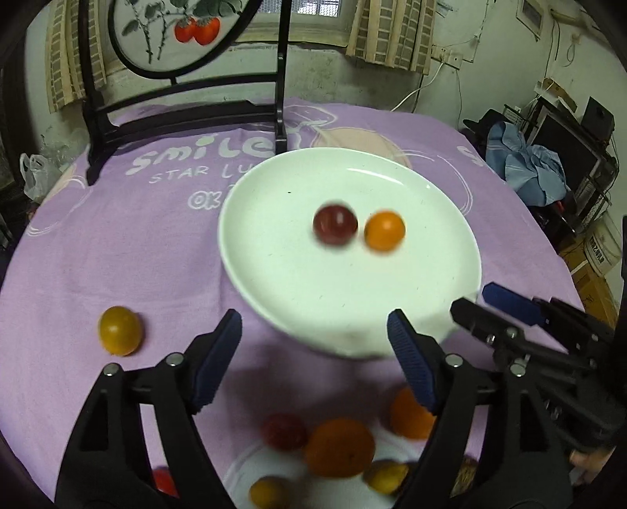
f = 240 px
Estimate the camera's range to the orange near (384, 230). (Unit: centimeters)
20.8 cm
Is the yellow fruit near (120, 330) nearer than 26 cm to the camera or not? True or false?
true
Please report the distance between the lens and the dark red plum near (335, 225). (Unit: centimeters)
20.4 cm
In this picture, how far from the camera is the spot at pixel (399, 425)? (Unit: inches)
4.5 in
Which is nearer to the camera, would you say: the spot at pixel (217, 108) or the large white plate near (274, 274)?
the large white plate near (274, 274)
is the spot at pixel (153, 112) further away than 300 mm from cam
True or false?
true
